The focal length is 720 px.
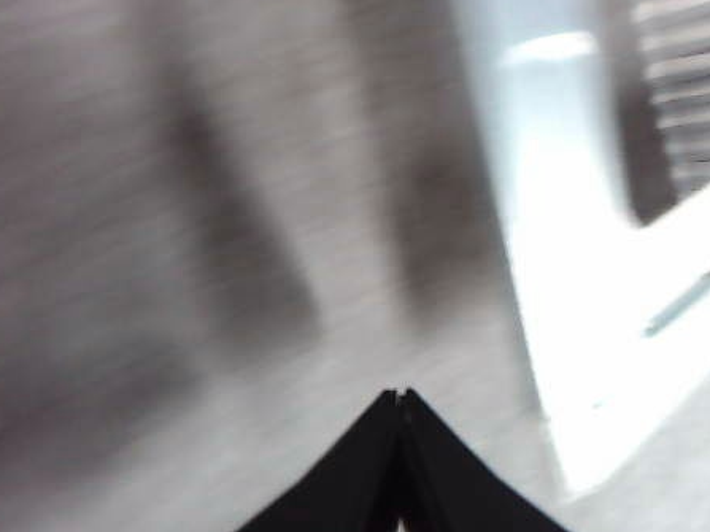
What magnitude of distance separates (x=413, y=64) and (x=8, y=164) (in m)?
0.087

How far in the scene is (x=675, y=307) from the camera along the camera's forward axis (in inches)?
6.27

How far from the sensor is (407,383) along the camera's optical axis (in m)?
0.174

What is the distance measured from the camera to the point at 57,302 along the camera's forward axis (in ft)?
0.413

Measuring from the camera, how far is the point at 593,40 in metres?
0.207

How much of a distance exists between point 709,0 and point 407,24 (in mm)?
144

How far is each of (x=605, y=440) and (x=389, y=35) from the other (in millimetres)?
98

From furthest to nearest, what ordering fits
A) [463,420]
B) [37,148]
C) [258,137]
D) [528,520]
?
[463,420] → [258,137] → [37,148] → [528,520]

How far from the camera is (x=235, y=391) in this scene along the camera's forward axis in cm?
14.7

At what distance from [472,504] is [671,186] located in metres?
0.187

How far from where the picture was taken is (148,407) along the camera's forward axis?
0.136 metres

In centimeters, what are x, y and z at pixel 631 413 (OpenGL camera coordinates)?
(5.9, -3.1, -15.0)

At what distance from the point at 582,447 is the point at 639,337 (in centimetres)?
2.8

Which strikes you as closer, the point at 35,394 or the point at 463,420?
the point at 35,394

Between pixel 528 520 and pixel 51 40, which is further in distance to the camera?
pixel 51 40

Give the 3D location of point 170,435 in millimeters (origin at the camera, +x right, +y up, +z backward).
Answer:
(-35, -32, -139)

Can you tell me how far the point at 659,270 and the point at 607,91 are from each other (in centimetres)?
7.9

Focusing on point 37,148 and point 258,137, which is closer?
point 37,148

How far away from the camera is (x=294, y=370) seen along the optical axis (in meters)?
0.155

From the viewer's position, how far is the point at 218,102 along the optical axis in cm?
14.1

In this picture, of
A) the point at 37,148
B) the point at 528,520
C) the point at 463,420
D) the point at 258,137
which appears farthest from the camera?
the point at 463,420

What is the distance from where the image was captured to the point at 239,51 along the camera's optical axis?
14.3 cm

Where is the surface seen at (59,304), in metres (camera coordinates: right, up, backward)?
(-0.050, -0.006, -0.126)
